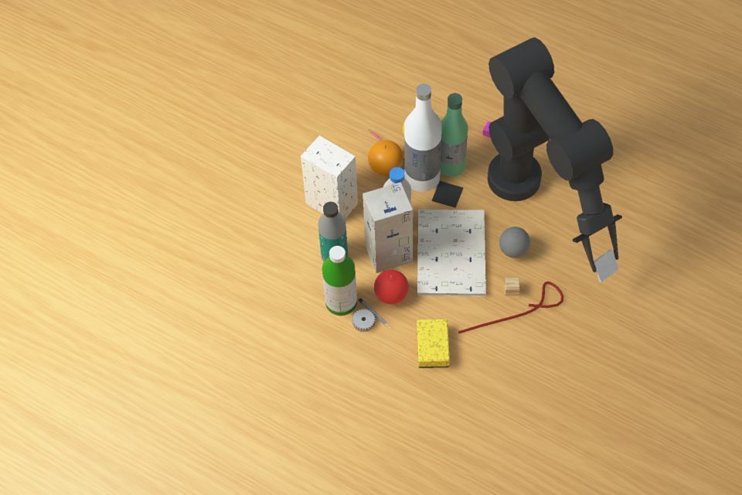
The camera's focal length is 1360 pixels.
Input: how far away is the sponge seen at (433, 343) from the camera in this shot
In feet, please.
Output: 8.8 ft
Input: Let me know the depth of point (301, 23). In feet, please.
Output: 10.4 ft
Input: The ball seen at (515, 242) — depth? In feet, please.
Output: 9.1 ft
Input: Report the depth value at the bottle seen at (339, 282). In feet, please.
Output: 8.7 ft
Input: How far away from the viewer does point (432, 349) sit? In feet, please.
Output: 8.8 ft
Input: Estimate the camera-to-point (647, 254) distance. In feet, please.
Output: 9.2 ft
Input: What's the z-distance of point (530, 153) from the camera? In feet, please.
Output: 9.2 ft
